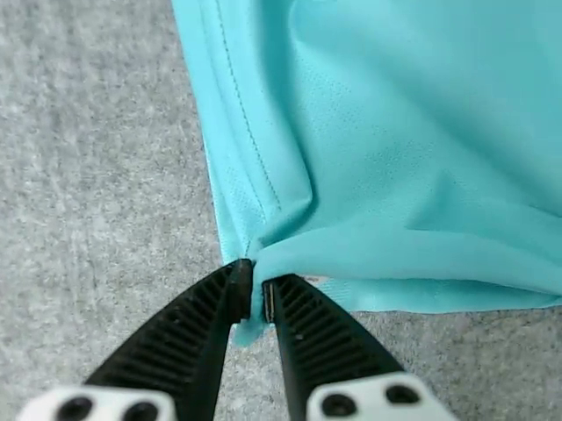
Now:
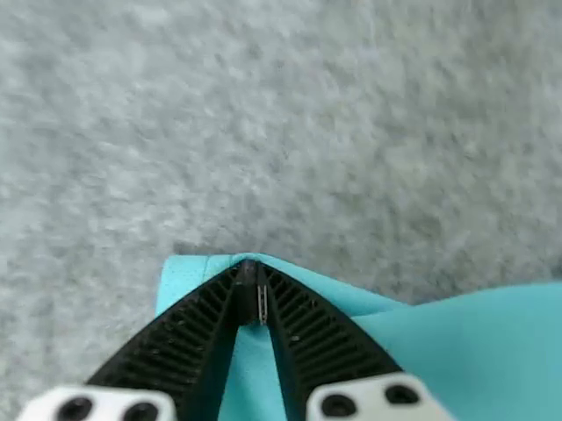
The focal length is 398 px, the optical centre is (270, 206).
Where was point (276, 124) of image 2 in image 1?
out of view
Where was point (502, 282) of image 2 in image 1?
out of view
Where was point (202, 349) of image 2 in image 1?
on the gripper
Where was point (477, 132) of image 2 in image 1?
out of view
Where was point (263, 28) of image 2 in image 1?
out of view
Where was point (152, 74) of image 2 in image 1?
out of view
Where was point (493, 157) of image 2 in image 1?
out of view
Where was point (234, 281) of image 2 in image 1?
on the gripper
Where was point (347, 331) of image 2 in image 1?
on the gripper
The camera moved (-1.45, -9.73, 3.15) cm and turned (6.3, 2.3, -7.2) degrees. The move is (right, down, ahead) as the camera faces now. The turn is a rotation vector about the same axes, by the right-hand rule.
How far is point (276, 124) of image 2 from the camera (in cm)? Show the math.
Match in image 1: out of view, so can't triangulate
Estimated depth ≈ 12.3 cm
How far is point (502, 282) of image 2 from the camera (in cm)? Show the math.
Match in image 1: out of view, so can't triangulate
Estimated depth ≈ 12.7 cm
